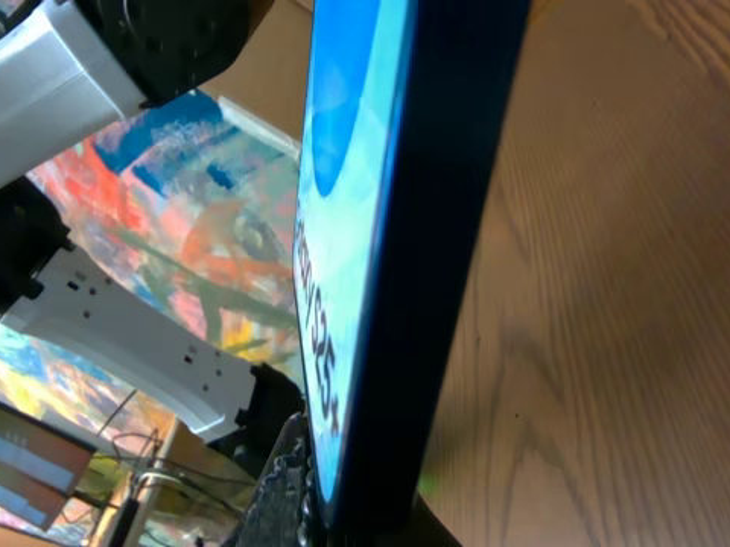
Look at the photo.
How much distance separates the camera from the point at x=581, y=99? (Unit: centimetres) Approximately 52.5 centimetres.
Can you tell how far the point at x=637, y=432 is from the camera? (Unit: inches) 11.9 inches from the camera.
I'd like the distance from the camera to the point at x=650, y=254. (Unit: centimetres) Around 35.8 centimetres.
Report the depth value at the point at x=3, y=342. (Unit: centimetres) Estimated at 142.1 centimetres.
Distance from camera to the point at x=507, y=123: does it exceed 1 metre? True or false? false
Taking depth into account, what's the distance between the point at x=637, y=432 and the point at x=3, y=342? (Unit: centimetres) It's about 170.5 centimetres.
